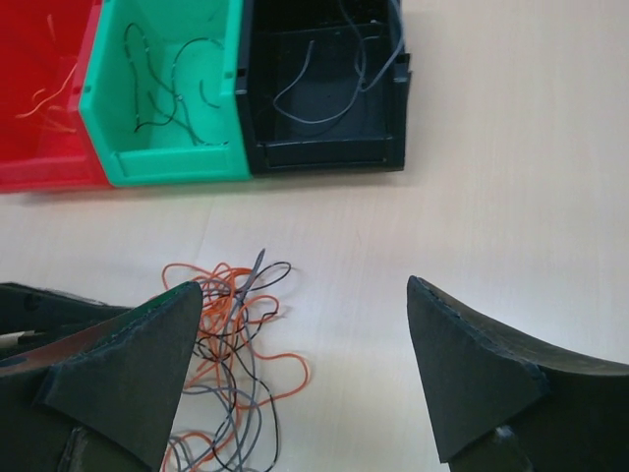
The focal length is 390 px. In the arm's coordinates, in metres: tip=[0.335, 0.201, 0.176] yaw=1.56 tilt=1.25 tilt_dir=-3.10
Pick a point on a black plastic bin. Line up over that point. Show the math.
Black plastic bin: at (302, 49)
Where the gripper would land: (340, 337)
Offset right in the image: about -0.027 m
Offset up in the image: about 0.266 m
Image right, in the arm's axes = (cos(yaw), sin(yaw)) = (cos(1.56), sin(1.56)) = (0.011, 1.000)
Image up, in the arm's axes = (-sin(yaw), cos(yaw)) = (-1.000, 0.011)
Move = offset right * image right + offset up * image up = -0.027 * (0.011, 1.000) + 0.266 * (-1.000, 0.011) = (-0.266, -0.024) m
New position = tip + move = (0.335, 0.201) + (-0.266, -0.024) = (0.069, 0.177) m
Distance to move = sqrt((-0.266)^2 + (-0.024)^2) = 0.267 m
Lined up to begin with (within 0.02 m)? 0.267 >= 0.02, so no
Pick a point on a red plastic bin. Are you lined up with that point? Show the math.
Red plastic bin: at (44, 69)
Where the gripper would land: (340, 337)
Offset right in the image: about -0.287 m
Offset up in the image: about 0.265 m
Image right, in the arm's axes = (cos(yaw), sin(yaw)) = (cos(1.56), sin(1.56)) = (0.011, 1.000)
Image up, in the arm's axes = (-sin(yaw), cos(yaw)) = (-1.000, 0.011)
Move = offset right * image right + offset up * image up = -0.287 * (0.011, 1.000) + 0.265 * (-1.000, 0.011) = (-0.268, -0.284) m
New position = tip + move = (0.335, 0.201) + (-0.268, -0.284) = (0.067, -0.083) m
Distance to move = sqrt((-0.268)^2 + (-0.284)^2) = 0.390 m
Lined up (within 0.02 m)? 0.390 >= 0.02, so no
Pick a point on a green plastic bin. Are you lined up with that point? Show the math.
Green plastic bin: at (160, 112)
Where the gripper would land: (340, 337)
Offset right in the image: about -0.164 m
Offset up in the image: about 0.211 m
Image right, in the arm's axes = (cos(yaw), sin(yaw)) = (cos(1.56), sin(1.56)) = (0.011, 1.000)
Image up, in the arm's axes = (-sin(yaw), cos(yaw)) = (-1.000, 0.011)
Move = offset right * image right + offset up * image up = -0.164 * (0.011, 1.000) + 0.211 * (-1.000, 0.011) = (-0.213, -0.162) m
New position = tip + move = (0.335, 0.201) + (-0.213, -0.162) = (0.122, 0.039) m
Distance to move = sqrt((-0.213)^2 + (-0.162)^2) = 0.268 m
Lined up (within 0.02 m)? 0.268 >= 0.02, so no
